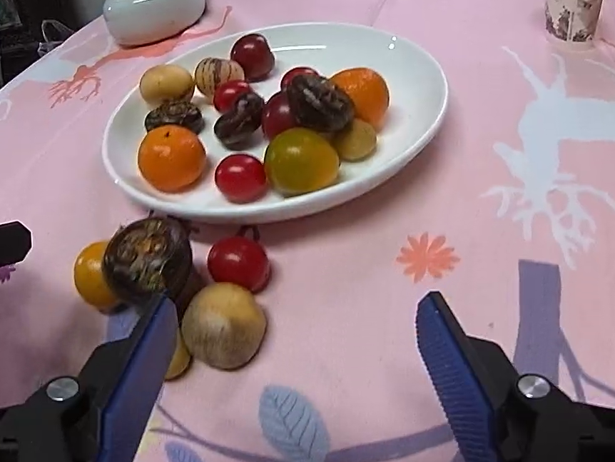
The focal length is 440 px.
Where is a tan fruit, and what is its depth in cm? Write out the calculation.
Location: (223, 324)
Edge pixels: (188, 306), (260, 345)
Size in the image = sqrt((260 - 188)^2 + (345 - 306)^2) = 82 px
Actual size: about 3.8 cm
Distance from the camera = focal length * actual size / size in the image = 440 * 3.8 / 82 = 20.4 cm
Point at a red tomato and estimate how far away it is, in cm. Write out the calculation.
Location: (240, 262)
Edge pixels: (208, 252), (271, 271)
Size in the image = sqrt((271 - 208)^2 + (271 - 252)^2) = 66 px
Actual size: about 3.4 cm
Distance from the camera = focal length * actual size / size in the image = 440 * 3.4 / 66 = 22.7 cm
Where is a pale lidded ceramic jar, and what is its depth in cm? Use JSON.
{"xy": [155, 6], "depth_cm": 48.9}
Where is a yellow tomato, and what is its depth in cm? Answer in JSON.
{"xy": [91, 275], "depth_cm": 21.3}
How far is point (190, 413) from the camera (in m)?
0.182
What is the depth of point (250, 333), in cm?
19.3
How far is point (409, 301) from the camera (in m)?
0.209
